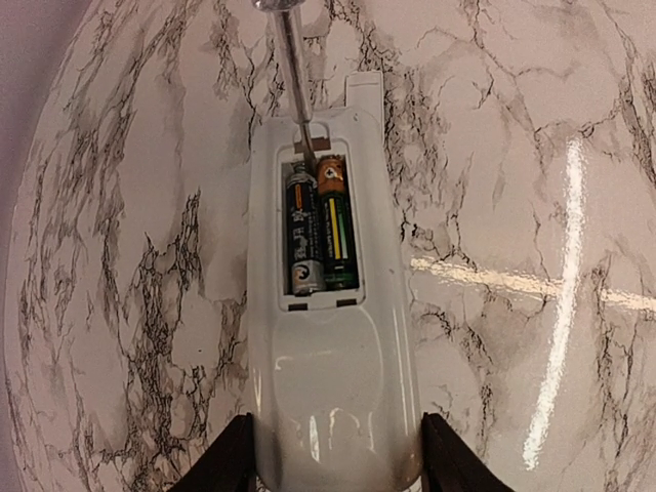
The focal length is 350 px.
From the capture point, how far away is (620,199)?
15.9 cm

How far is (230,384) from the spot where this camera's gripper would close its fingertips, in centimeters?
14.0

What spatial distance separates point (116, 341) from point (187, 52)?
25.3 centimetres

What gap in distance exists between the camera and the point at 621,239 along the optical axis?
0.157 m

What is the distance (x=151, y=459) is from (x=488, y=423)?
0.255 metres

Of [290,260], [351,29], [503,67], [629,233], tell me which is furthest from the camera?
[351,29]

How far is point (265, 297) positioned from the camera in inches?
3.84

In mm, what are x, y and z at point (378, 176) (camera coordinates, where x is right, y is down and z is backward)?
(14, -24, -108)

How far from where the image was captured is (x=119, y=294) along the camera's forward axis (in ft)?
0.791

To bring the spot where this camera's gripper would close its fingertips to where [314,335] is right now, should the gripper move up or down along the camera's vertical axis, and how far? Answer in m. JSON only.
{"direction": "up", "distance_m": 0.031}

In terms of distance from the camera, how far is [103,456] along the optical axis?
23.8cm

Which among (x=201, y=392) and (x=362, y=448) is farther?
(x=201, y=392)

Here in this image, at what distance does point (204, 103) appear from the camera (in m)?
0.237

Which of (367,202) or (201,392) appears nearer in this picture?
(367,202)

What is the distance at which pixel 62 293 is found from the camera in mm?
264

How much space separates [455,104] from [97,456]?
42.0cm

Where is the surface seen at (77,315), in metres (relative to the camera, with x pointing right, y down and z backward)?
(-0.236, 0.057, -0.255)

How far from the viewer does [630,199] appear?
0.514 ft

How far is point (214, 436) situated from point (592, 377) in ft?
0.811

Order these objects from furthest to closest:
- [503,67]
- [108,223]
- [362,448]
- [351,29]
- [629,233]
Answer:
[108,223] → [351,29] → [503,67] → [629,233] → [362,448]

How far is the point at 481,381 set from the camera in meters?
0.172

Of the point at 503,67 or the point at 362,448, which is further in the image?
the point at 503,67

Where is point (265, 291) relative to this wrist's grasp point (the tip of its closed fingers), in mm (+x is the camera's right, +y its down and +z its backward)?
(-21, -42, -5)

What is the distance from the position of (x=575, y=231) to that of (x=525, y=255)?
3.6 centimetres

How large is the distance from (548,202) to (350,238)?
0.460 ft

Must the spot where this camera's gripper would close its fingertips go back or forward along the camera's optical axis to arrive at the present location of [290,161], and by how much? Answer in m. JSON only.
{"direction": "forward", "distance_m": 0.019}

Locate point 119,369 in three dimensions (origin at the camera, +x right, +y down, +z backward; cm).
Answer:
(-17.7, 9.5, -23.6)
